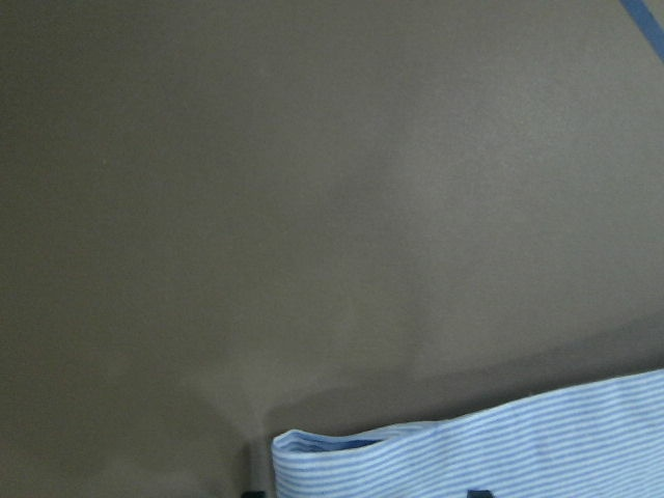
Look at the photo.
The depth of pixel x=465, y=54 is 17.4 cm.
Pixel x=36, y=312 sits 13.3 cm from the camera.
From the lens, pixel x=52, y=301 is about 13.4 cm away.
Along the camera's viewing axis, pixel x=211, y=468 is 15.0 cm out.
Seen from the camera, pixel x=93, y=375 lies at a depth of 13.9 cm.
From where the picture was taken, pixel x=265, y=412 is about 15.5 cm away.
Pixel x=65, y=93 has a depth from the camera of 13.3 cm.
